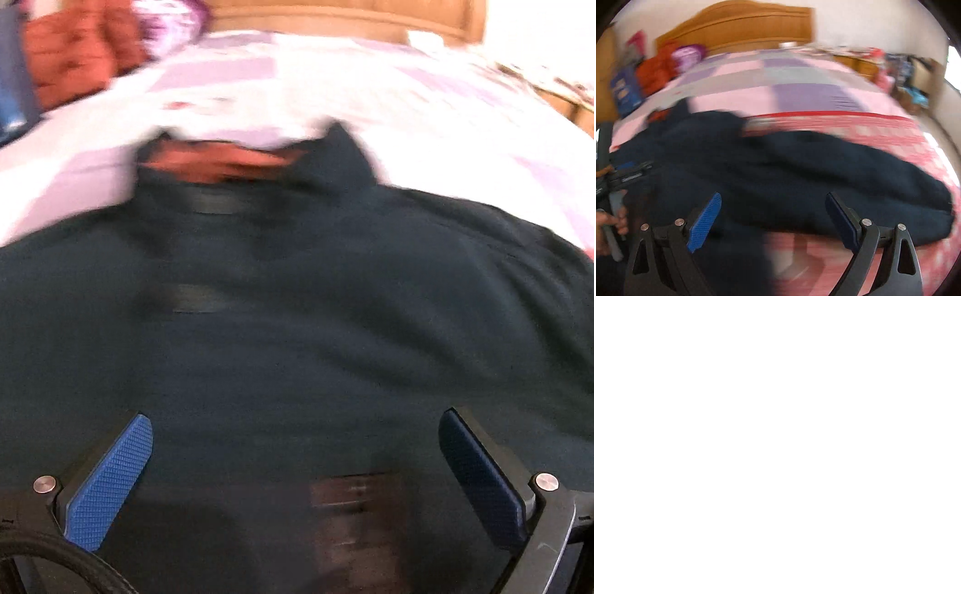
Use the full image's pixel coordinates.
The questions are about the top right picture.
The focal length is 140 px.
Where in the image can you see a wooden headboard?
(744, 27)

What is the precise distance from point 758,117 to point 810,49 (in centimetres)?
142.5

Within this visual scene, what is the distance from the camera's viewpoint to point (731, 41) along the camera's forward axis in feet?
3.89

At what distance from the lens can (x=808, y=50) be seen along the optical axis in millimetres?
1167

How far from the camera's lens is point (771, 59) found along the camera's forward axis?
85.3cm

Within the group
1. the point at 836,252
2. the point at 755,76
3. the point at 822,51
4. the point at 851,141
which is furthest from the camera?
the point at 822,51

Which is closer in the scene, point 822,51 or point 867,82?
point 867,82

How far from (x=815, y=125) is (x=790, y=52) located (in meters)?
1.19

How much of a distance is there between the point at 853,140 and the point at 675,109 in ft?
1.59

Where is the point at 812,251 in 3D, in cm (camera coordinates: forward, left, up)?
(14.4, -4.9, -12.6)

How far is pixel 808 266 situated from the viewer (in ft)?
0.43

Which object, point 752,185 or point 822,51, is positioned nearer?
point 752,185

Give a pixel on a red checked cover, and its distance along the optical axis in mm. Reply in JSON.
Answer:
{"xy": [881, 130], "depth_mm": 313}

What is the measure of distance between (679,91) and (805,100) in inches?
26.82

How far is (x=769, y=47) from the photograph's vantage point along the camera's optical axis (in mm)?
1308

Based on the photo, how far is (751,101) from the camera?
411 mm

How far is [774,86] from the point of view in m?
0.49

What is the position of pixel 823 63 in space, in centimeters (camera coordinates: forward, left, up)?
(81.6, -34.9, 64.7)

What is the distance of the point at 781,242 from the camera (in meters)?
0.15
